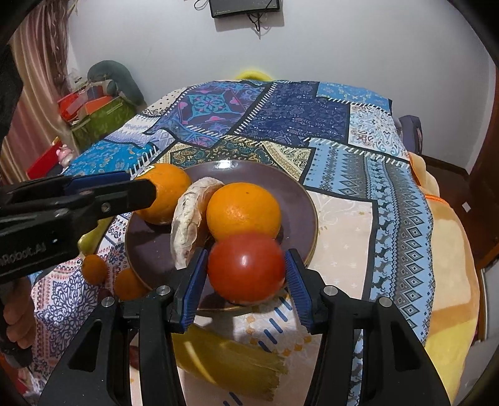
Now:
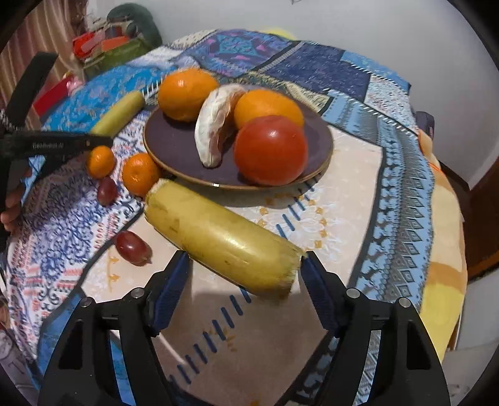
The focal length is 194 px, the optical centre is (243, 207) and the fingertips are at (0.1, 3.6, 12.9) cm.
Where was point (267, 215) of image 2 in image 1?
[254, 322]
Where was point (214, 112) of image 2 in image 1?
[184, 230]
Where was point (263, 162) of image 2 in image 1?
[239, 288]
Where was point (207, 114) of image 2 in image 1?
[178, 232]
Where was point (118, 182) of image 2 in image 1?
[114, 290]
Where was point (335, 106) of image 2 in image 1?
[318, 161]
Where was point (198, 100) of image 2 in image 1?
[169, 206]
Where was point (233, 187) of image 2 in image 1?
[216, 309]
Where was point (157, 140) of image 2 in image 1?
[140, 252]
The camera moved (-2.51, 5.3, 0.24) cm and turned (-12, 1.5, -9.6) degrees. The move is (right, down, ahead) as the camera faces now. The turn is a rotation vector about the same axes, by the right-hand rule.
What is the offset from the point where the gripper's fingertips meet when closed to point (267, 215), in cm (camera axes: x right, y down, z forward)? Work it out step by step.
In image 1: (254, 322)
Lens distortion: too large to triangulate
Estimated depth: about 14.1 cm
Right of the camera = (x - centre x) * depth / focal length = (267 - 243) * 14.1 / 194 = 1.7 cm
Down from the camera = (y - centre y) * depth / focal length = (215 - 207) * 14.1 / 194 = 0.6 cm
Offset = (right, down, depth) - fingertips = (1.7, 0.6, 14.1) - (0.1, 3.6, 12.9) = (1.6, -3.0, 1.2) cm
Would closing now pinch that exact spot? no
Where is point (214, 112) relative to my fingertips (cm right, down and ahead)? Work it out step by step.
In image 1: (184, 230)
Lens distortion: too large to triangulate
Estimated depth: about 13.5 cm
Right of the camera: about -2.2 cm
Down from the camera: about -7.3 cm
Offset = (right, down, depth) - fingertips = (-2.2, -7.3, 13.5) - (0.1, 3.6, 12.9) = (-2.3, -10.9, 0.6) cm
Would closing now pinch that exact spot? no
